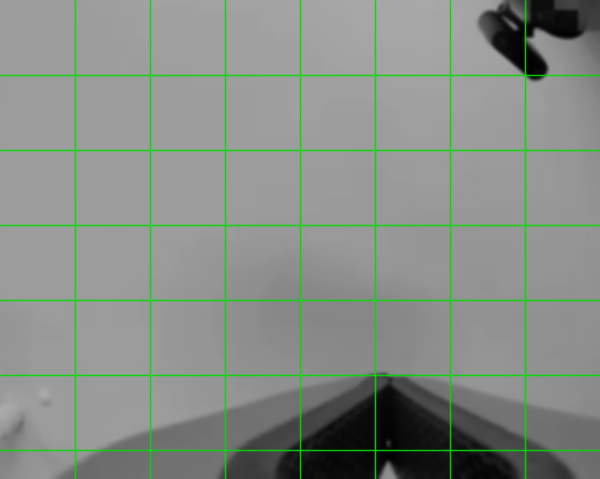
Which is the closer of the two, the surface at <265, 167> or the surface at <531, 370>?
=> The surface at <265, 167>
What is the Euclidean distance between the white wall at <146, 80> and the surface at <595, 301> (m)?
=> 1.932m
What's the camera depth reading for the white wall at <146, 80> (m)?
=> 0.594m
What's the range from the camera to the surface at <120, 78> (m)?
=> 0.584m
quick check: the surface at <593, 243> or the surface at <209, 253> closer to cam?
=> The surface at <209, 253>
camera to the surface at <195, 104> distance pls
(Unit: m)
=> 0.618m
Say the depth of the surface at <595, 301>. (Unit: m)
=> 1.008m
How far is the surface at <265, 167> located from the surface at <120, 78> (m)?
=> 0.373m
